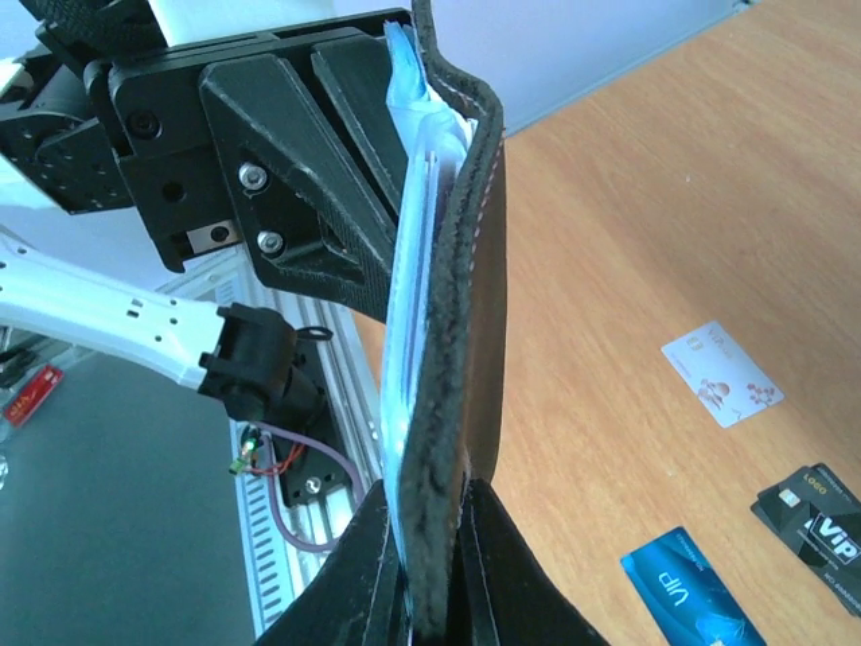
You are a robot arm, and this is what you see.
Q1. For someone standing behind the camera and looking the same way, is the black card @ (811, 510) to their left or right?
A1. right

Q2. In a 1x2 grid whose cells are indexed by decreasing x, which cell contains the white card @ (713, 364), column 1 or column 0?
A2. column 0

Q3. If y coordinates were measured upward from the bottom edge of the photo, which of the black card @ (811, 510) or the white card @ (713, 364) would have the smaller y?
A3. the black card

